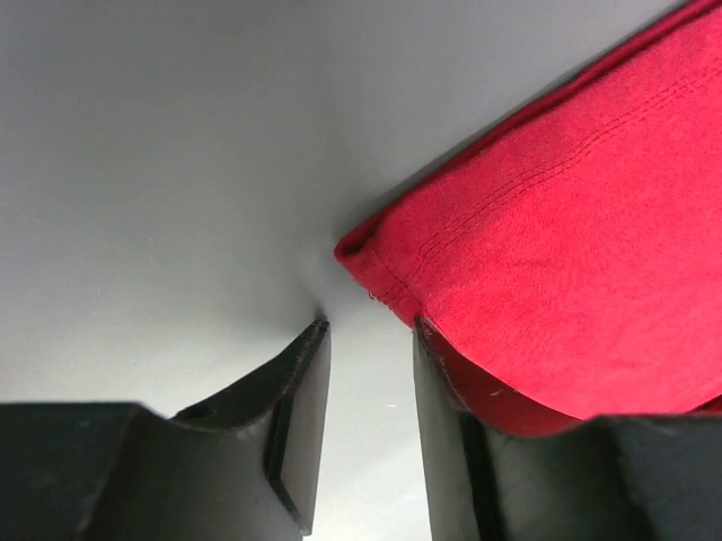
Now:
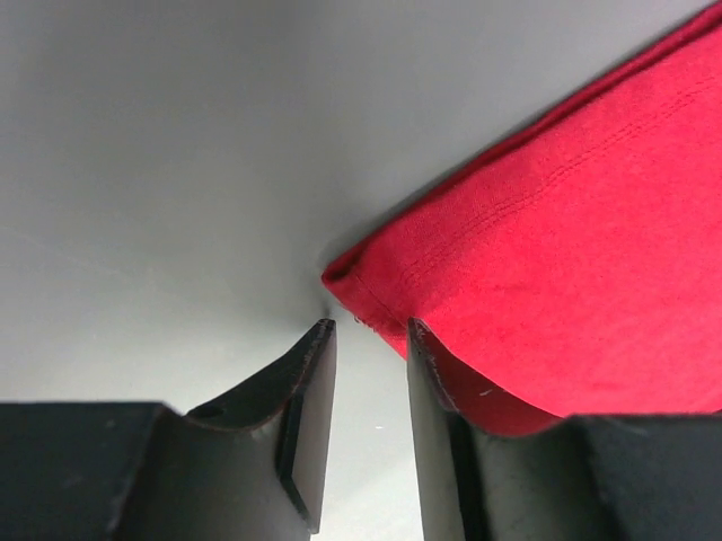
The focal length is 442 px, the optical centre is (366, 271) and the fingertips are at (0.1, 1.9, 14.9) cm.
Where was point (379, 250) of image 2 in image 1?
[397, 222]
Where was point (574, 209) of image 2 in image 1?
[607, 177]
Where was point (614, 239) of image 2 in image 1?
[646, 210]
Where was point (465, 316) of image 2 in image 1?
[485, 292]
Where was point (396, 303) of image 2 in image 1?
[414, 279]
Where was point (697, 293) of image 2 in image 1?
out of view
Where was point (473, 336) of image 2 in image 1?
[492, 313]
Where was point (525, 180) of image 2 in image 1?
[556, 146]
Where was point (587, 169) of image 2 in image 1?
[624, 134]
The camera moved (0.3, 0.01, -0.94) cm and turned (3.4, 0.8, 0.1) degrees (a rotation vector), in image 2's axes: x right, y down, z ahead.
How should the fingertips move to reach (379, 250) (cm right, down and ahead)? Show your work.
Match in image 1: (397, 222)
Lens distortion: small
Corrected for the turn = (397, 222) rotated by (-3.4, -0.8, -0.1) degrees = (391, 248)
Parallax in x = 391 − 379 = 12 px
Pixels from centre = 391 − 366 = 25 px
Depth = (focal length × move right − pixels from centre × move ahead) / parallax = (442 × 0.3 − 25 × (-0.94)) / 12 = (132.6 − (-23.5)) / 12 = 156.1 / 12 = 13.0 cm
Right of the camera = (x − centre x) × depth / focal length = (379 − 366) × 13.0 / 442 = 0.4 cm
Down from the camera = (y − centre y) × depth / focal length = (250 − 271) × 13.0 / 442 = -0.6 cm
Offset = (right, down, depth) − fingertips = (0.4, -0.6, 13.0) − (0.1, 1.9, 14.9) = (0.3, -2.5, -1.9) cm
Would the fingertips close on that exact spot? no
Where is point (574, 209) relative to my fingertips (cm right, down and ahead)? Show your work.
Match in image 1: (607, 177)
Lens distortion: small
Corrected for the turn = (607, 177) rotated by (-3.4, -0.8, -0.1) degrees = (596, 204)
Parallax in x = 596 − 574 = 22 px
Pixels from centre = 596 − 366 = 230 px
Depth = (focal length × move right − pixels from centre × move ahead) / parallax = (442 × 0.3 − 230 × (-0.94)) / 22 = (132.6 − (-216.2)) / 22 = 348.8 / 22 = 15.9 cm
Right of the camera = (x − centre x) × depth / focal length = (574 − 366) × 15.9 / 442 = 7.5 cm
Down from the camera = (y − centre y) × depth / focal length = (209 − 271) × 15.9 / 442 = -2.2 cm
Offset = (right, down, depth) − fingertips = (7.5, -2.2, 15.9) − (0.1, 1.9, 14.9) = (7.4, -4.1, 1.0) cm
Would the fingertips close on that exact spot? no
